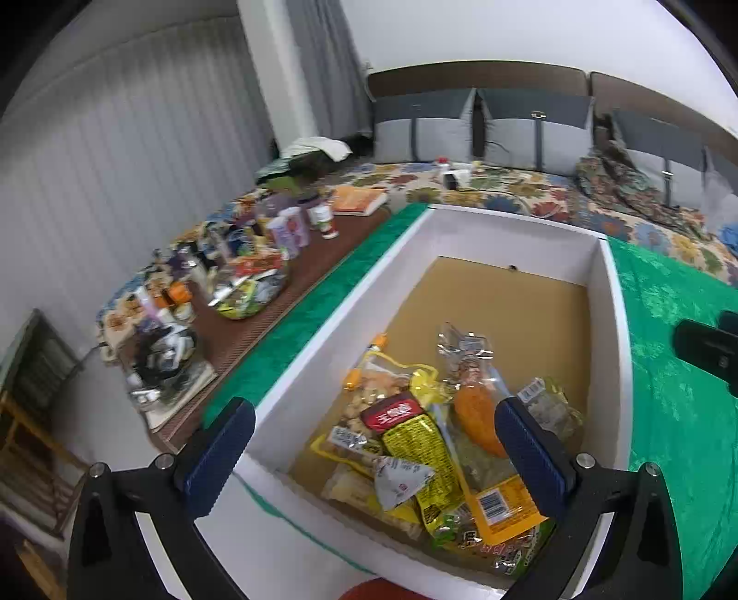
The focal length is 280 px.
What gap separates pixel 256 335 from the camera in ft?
1.840

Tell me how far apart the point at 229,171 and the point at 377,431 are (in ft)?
9.469

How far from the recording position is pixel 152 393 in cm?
41.9

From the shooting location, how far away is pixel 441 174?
39.11 inches

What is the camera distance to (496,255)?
1.492 ft

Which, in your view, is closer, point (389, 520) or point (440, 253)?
point (389, 520)

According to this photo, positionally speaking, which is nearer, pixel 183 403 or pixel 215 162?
pixel 183 403

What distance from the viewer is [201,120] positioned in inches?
70.77

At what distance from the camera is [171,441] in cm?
41.6

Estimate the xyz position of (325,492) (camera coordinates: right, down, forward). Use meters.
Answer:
(-0.048, 0.176, 0.245)

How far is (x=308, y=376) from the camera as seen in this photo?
0.907 ft

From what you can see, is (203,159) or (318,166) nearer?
(318,166)

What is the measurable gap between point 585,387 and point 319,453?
0.321 meters

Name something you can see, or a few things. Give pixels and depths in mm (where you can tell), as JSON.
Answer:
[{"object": "book", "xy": [357, 200], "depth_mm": 938}, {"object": "brown mat", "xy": [295, 285], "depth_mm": 664}, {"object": "white box", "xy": [351, 319], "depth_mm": 319}, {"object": "green cloth", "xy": [682, 416]}, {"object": "clear wrapper", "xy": [463, 350]}, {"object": "yellow packet", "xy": [421, 447], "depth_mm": 237}]

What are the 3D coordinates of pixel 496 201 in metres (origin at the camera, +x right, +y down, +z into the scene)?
(0.416, -0.390, 0.840)

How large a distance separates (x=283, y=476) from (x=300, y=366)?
0.398 ft

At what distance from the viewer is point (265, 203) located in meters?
0.783

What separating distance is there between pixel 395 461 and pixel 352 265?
0.409m
